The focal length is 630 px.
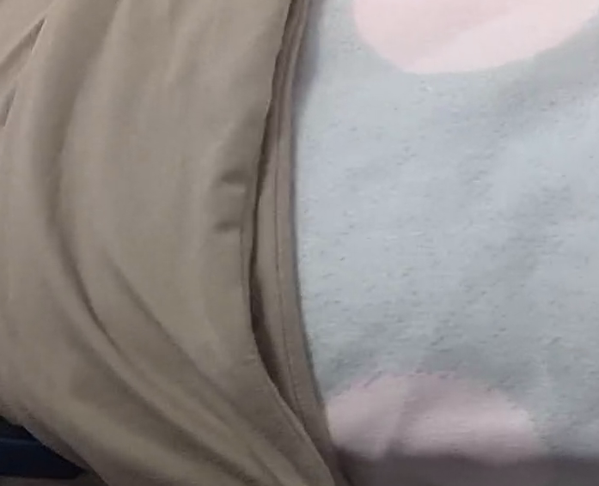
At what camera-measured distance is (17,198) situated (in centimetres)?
21.5

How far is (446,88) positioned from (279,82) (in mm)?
50

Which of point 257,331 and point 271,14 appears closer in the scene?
point 257,331

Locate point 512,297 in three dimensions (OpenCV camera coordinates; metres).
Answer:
(0.052, 0.012, 0.152)

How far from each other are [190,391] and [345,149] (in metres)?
0.08

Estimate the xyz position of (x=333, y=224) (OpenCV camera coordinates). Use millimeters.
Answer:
(9, -5, 174)

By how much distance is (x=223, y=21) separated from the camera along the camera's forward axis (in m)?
0.21

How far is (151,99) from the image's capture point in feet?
0.69

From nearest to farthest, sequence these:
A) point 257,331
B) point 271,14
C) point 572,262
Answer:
point 572,262, point 257,331, point 271,14

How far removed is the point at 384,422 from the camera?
16.2cm

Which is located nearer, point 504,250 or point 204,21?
point 504,250

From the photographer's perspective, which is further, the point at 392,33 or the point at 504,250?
the point at 392,33

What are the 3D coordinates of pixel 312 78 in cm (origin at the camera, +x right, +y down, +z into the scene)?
(0.3, -5.1, 19.6)

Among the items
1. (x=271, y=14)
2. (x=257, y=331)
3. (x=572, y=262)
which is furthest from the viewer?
(x=271, y=14)

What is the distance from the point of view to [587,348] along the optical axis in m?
0.14

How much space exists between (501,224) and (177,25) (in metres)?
0.14

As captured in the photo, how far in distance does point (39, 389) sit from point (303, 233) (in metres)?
0.10

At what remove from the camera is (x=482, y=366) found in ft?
0.50

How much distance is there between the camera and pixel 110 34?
23.6 centimetres

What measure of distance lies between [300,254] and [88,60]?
127mm

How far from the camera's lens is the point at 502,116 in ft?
0.56

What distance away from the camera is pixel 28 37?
10.29 inches
